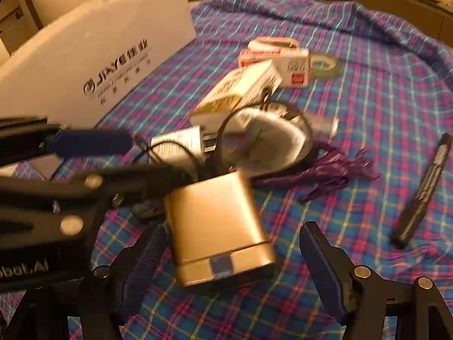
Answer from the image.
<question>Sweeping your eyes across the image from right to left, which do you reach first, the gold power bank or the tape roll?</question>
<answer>the tape roll</answer>
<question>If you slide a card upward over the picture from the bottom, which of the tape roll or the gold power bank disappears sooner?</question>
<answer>the gold power bank</answer>
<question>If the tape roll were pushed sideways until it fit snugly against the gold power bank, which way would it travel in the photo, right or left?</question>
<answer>left</answer>
